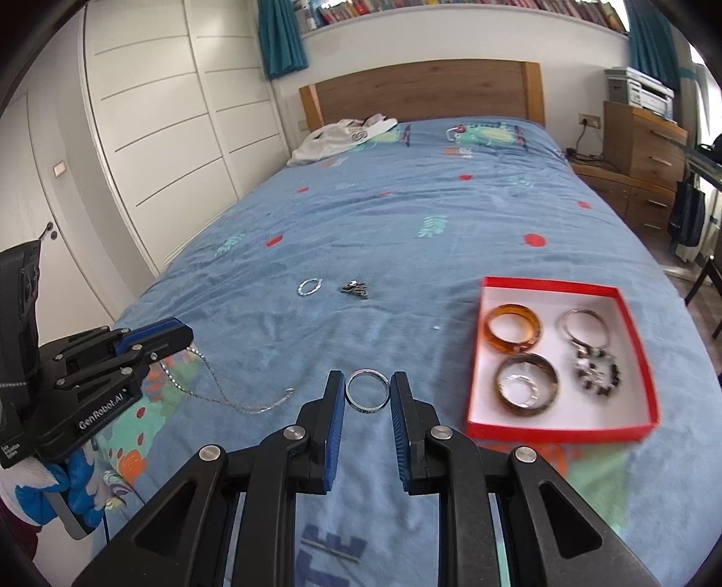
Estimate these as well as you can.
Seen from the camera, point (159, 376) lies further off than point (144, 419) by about 6.2cm.
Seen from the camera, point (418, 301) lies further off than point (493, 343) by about 7.2cm.
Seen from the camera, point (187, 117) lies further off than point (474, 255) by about 54.6cm.
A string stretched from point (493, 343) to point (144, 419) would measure 52.1cm.
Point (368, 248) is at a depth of 49.3cm.
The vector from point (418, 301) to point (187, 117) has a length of 155.6cm.
